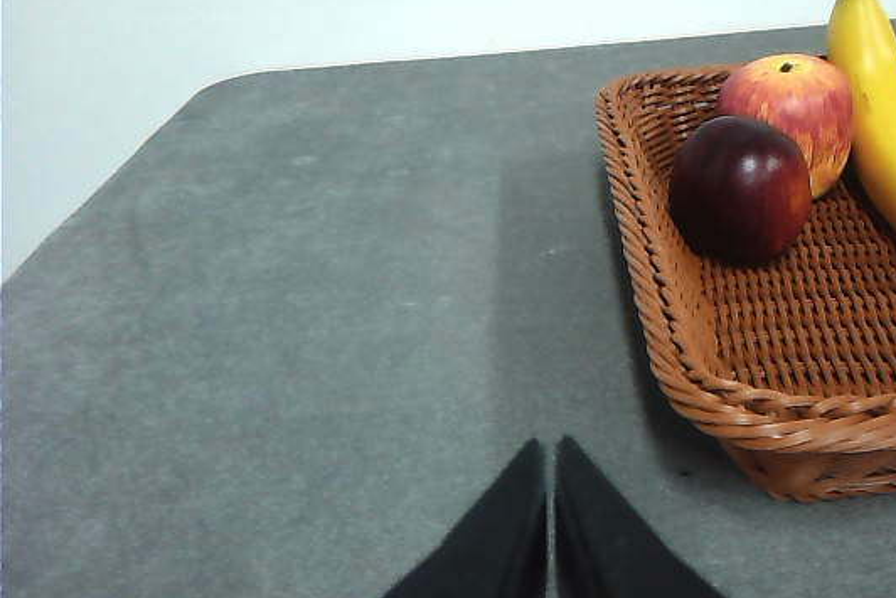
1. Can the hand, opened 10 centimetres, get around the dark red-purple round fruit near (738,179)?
yes
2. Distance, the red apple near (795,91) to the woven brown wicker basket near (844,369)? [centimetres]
Approximately 14.3 centimetres.
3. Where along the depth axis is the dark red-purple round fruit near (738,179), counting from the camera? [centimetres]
Close to 32.8 centimetres.
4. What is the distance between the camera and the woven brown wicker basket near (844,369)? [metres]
About 0.295 metres.
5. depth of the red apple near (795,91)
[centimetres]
Somewhere near 36.5 centimetres.
